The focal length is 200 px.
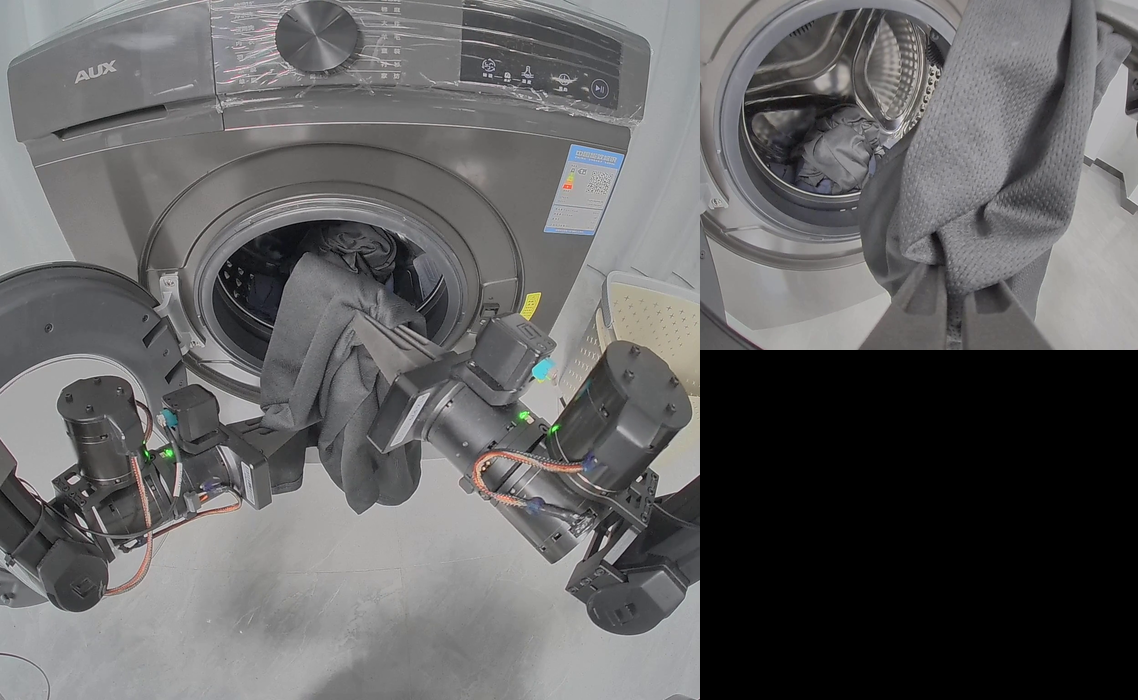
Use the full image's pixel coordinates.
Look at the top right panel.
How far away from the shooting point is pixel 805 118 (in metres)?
0.423

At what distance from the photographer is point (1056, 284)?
597mm

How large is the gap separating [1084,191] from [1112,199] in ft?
1.219

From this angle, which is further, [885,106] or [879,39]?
[885,106]

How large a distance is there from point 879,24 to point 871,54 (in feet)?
0.249

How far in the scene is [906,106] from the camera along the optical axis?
573mm

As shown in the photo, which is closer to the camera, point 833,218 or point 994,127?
point 994,127

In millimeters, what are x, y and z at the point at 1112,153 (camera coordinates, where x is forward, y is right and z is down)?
(1654, 2281, -148)

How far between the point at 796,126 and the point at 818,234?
0.292 meters

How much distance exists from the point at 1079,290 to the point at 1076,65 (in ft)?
2.995

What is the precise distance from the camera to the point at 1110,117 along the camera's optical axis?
147.9 centimetres

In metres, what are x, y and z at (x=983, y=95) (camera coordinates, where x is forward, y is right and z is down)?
(0.055, 0.020, -0.024)

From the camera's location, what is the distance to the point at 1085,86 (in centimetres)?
4.9

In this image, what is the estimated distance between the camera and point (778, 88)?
35.3cm

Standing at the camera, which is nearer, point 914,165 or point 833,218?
point 914,165

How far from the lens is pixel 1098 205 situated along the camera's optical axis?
3.720 feet

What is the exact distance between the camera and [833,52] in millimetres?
350
